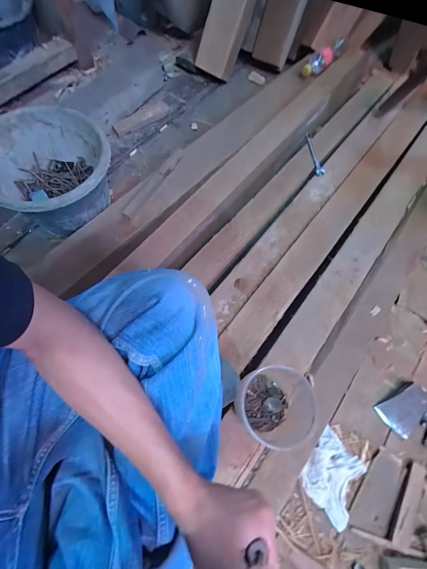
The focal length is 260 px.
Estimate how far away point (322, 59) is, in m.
0.831
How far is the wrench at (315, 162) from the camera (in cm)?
66.6
